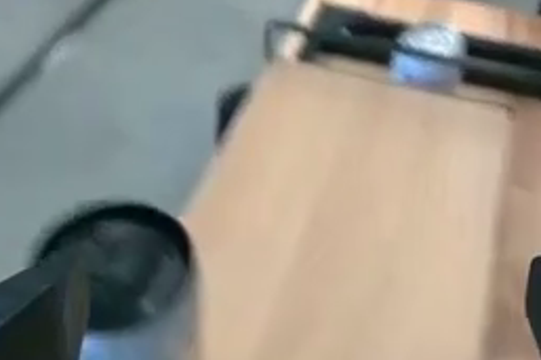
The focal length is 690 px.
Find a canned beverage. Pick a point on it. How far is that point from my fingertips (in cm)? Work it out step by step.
Where the fingertips would meet: at (311, 284), depth ≈ 11.0 cm
Canned beverage: at (436, 41), depth ≈ 64.3 cm
Ahead = object depth − fingertip depth = 64.3 − 11.0 = 53.3 cm
Right of the fingertips ≈ 16.8 cm
Down from the fingertips ≈ -13.6 cm
Distance = √(ahead² + right² + down²) = √(53.3² + 16.8² + (-13.6)²) = 57.5 cm
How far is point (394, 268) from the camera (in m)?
0.420
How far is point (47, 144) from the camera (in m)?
1.964
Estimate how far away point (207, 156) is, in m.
1.932
